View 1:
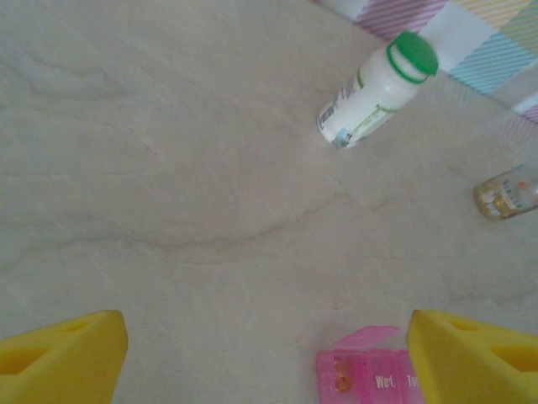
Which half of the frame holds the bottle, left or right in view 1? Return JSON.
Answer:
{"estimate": "right"}
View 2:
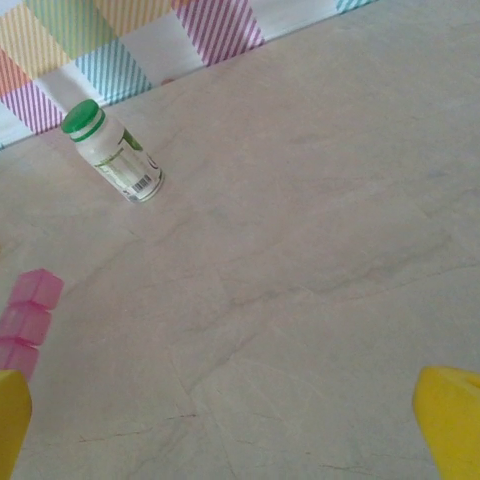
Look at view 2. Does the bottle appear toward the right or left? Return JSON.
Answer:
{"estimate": "left"}
